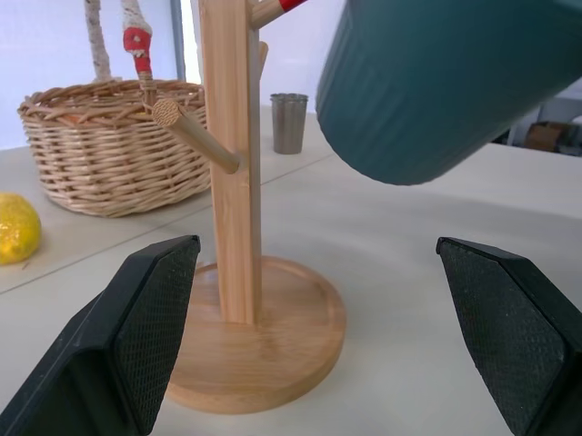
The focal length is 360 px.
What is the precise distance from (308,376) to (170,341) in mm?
130

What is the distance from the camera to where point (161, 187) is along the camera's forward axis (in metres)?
0.36

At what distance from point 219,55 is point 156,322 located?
5.06 inches

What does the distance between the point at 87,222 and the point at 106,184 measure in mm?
46

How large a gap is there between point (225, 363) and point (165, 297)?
0.445 feet

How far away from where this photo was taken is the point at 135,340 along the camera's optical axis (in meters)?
0.06

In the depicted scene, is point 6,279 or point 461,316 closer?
point 461,316

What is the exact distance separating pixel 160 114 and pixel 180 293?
6.2 centimetres

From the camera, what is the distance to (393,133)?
0.443 ft

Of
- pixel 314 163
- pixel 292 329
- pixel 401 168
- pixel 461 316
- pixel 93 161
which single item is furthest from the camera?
pixel 314 163

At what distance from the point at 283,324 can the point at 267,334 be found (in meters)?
0.01

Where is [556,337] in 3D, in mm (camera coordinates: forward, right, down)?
(60, 45, 20)

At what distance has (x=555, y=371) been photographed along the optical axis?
0.06m

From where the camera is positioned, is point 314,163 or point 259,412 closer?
point 259,412

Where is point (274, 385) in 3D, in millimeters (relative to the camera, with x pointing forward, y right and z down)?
(185, -9, 86)

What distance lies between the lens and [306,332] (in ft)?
0.71

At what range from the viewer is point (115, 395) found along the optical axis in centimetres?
6.1

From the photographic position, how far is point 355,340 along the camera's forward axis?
227 mm

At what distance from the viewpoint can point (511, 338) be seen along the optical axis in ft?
0.23

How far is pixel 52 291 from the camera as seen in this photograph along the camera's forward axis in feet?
0.87

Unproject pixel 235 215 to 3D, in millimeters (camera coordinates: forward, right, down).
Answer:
(190, -29, -2)

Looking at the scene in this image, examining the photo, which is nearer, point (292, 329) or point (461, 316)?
point (461, 316)

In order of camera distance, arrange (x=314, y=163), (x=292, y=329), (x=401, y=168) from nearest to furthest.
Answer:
(x=401, y=168), (x=292, y=329), (x=314, y=163)
